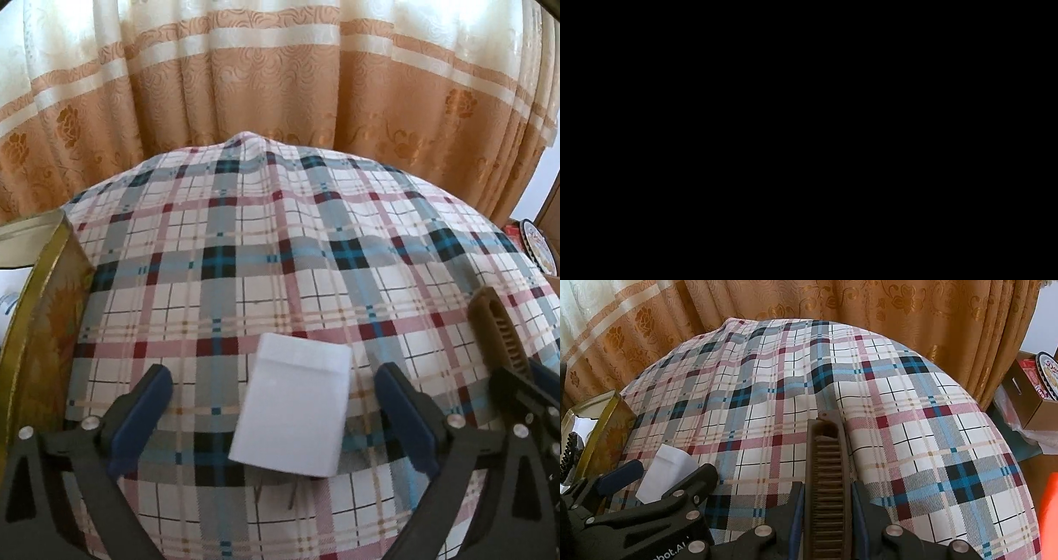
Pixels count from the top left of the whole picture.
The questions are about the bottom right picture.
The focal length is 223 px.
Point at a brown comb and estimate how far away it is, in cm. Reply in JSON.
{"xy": [827, 500], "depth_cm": 11.0}
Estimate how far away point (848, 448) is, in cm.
14.3
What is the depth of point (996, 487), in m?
0.10
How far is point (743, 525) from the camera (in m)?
0.12
